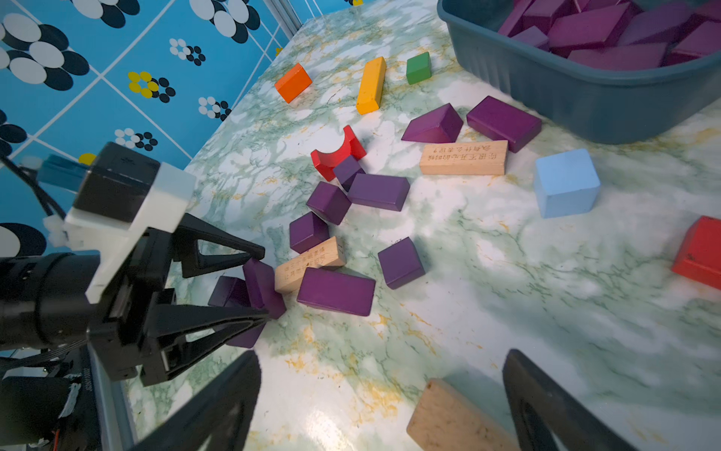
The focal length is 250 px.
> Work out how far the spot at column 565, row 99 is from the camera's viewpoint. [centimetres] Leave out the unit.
19.0
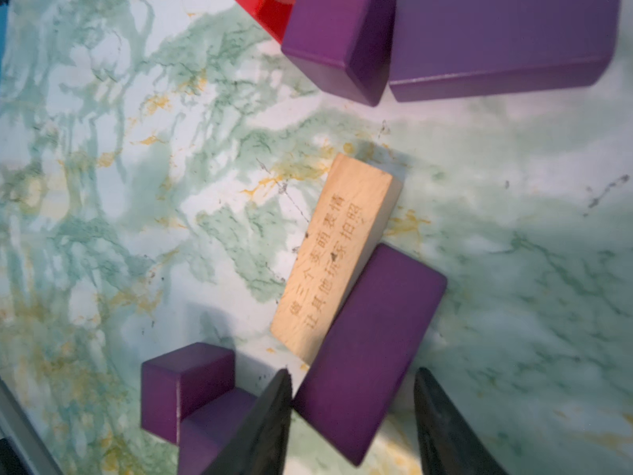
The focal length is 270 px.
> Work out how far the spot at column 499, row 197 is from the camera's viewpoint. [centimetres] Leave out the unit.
8.6
